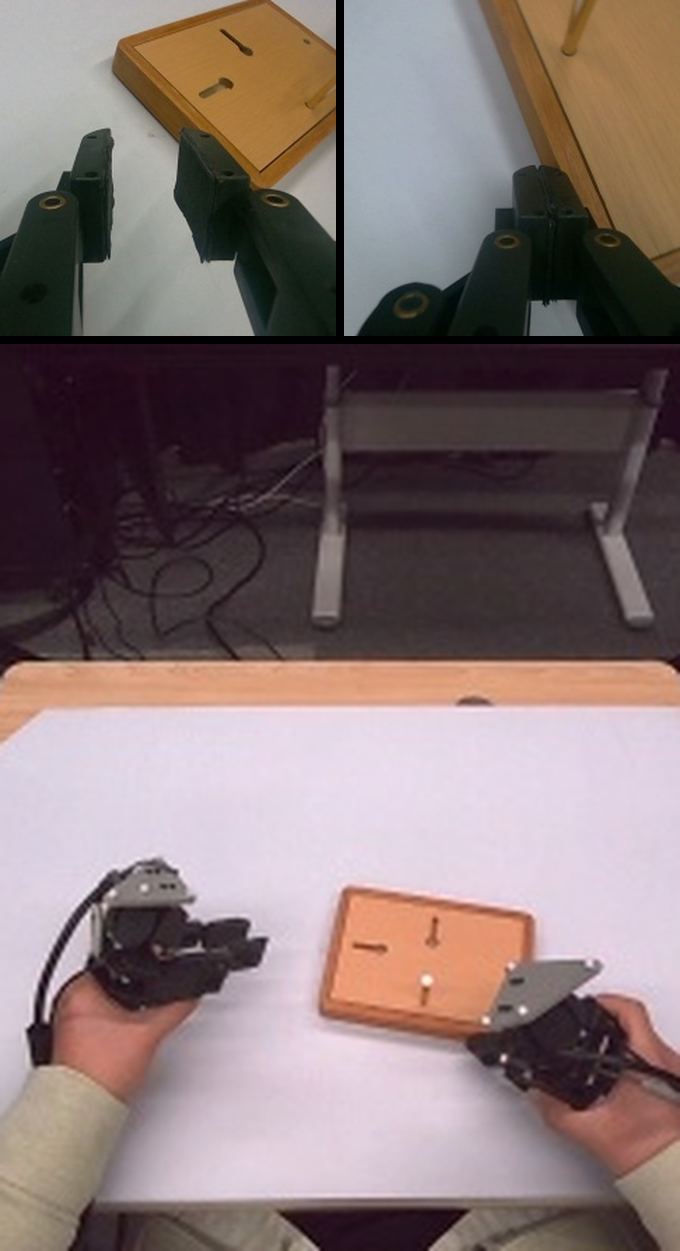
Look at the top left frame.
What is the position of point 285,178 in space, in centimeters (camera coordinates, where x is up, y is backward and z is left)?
(-0.7, -20.0, -7.2)

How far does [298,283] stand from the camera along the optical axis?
55mm

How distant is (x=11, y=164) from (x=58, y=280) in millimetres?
106

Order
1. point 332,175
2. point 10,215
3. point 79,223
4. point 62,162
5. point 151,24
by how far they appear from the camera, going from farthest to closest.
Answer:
point 151,24, point 332,175, point 62,162, point 10,215, point 79,223

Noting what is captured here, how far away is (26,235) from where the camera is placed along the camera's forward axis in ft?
0.202

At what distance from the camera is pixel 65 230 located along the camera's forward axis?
0.210ft

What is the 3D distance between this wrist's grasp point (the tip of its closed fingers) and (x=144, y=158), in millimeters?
62

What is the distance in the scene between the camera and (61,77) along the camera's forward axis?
0.180 m

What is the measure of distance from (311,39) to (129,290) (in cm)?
24.9

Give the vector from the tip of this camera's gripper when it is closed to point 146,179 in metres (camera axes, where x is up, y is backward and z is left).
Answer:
(-0.011, -0.056, 0.002)

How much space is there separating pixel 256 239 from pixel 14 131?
5.20 inches

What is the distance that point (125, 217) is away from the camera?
0.481 feet

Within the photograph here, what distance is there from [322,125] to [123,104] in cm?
12.9

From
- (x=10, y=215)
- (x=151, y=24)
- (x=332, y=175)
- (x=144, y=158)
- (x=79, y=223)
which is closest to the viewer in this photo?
(x=79, y=223)

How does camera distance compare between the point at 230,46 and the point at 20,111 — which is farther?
the point at 230,46

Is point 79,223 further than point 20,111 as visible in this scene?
No

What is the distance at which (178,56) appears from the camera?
200 millimetres

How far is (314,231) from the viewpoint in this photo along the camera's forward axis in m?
0.069

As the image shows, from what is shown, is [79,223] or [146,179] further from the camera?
[146,179]

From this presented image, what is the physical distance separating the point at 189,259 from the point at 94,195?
0.083 m

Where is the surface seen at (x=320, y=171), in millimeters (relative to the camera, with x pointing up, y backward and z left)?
(-2, -215, -99)

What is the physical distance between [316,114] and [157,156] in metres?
0.115

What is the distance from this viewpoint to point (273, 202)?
8.1cm

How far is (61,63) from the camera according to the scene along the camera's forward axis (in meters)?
0.186

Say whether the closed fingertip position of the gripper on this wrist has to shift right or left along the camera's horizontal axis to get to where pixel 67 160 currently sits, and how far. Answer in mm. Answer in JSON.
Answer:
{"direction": "left", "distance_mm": 41}

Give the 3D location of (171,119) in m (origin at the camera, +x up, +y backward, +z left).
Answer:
(0.028, -0.181, -0.001)

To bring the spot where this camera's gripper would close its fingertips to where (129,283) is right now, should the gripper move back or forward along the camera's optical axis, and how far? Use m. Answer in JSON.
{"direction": "forward", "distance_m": 0.024}
